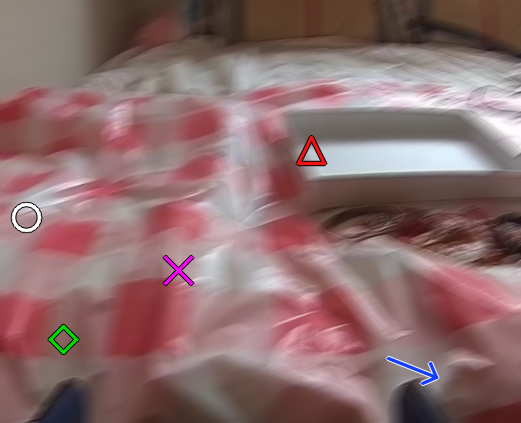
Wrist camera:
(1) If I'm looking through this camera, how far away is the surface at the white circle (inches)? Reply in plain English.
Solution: The image puts the surface at the white circle at a depth of 13.0 inches.
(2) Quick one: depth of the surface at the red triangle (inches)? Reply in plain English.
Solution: The image puts the surface at the red triangle at a depth of 18.6 inches.
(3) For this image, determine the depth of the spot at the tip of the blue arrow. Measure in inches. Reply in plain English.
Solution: The depth at the spot at the tip of the blue arrow is 7.4 inches.
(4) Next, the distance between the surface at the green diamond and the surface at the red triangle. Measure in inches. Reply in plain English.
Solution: distance from the surface at the green diamond to the surface at the red triangle is roughly 13.9 inches
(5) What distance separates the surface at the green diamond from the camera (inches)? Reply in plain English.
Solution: The distance from the camera to the surface at the green diamond comes out to 8.9 inches.
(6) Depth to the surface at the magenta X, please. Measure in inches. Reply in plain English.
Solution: From where the picture was taken, the surface at the magenta X is about 10.2 inches away.
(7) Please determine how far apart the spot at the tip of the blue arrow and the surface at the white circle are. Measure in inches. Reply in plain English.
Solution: The distance from the spot at the tip of the blue arrow to the surface at the white circle is 14.8 inches.
